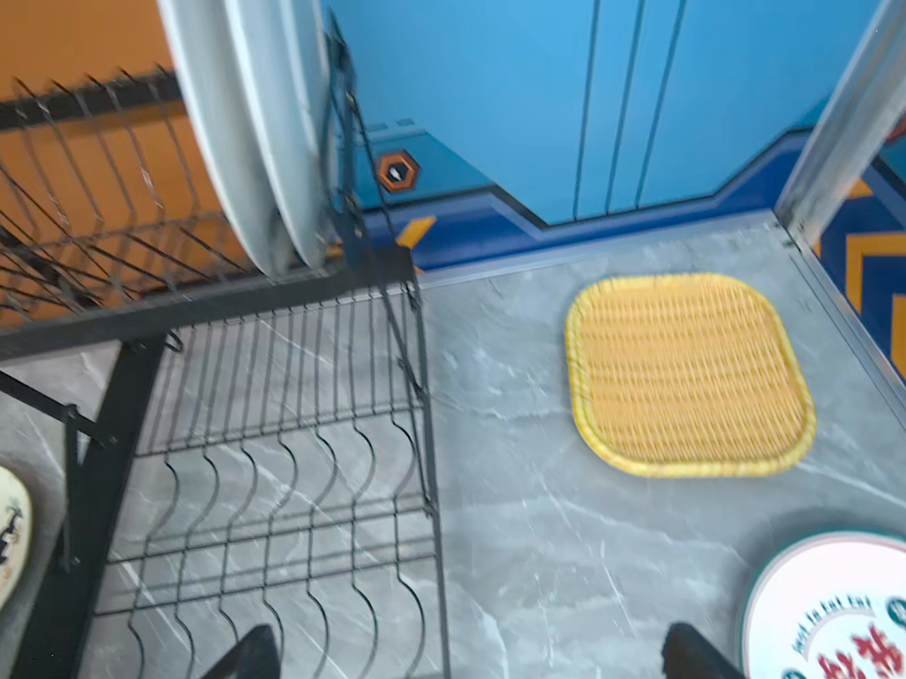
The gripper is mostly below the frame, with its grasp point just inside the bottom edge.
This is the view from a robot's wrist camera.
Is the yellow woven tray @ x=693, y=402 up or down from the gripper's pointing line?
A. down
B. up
A
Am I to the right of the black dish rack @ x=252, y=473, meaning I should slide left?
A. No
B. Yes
B
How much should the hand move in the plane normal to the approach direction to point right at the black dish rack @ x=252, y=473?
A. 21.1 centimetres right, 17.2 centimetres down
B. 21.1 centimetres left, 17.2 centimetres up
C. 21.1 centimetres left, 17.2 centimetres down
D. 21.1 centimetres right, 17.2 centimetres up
C
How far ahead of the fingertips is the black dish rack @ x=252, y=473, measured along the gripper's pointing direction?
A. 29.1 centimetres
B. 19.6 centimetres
A
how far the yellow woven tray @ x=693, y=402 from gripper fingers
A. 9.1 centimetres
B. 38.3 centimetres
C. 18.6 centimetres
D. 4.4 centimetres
B
